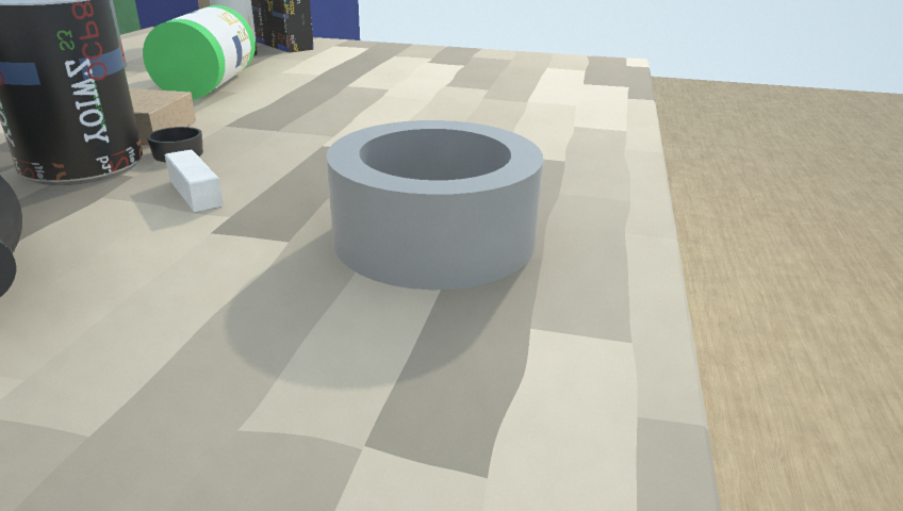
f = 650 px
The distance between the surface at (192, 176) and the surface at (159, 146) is 8.4 centimetres.
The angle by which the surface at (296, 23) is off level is 90°.
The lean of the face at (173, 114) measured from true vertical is 0°.
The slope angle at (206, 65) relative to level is 90°.
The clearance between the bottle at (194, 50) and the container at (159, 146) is 12.1 centimetres.
